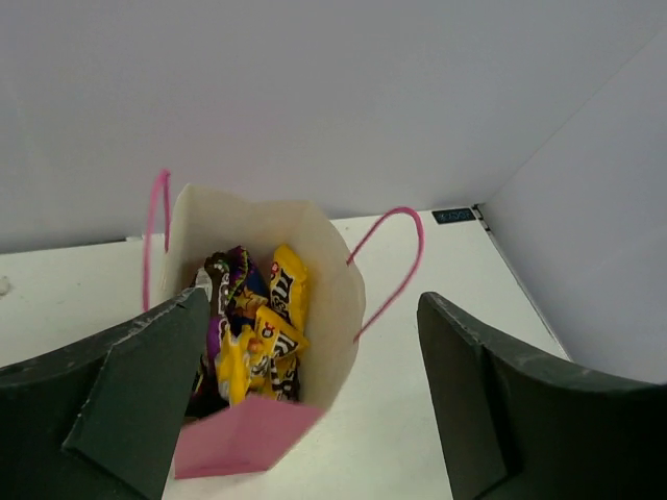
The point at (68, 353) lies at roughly 0.09 metres from the camera.
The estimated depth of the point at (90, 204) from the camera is 0.52 metres.
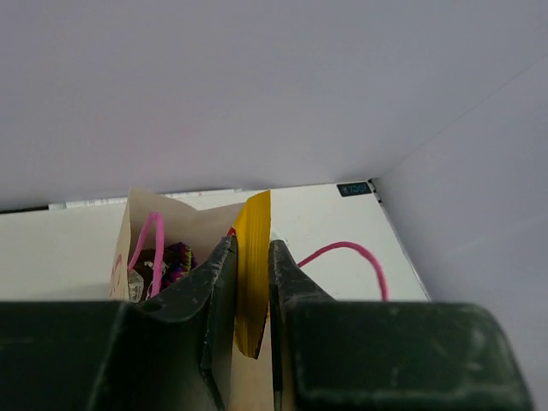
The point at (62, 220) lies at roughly 0.47 metres from the camera.
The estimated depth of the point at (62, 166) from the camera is 0.41 metres.
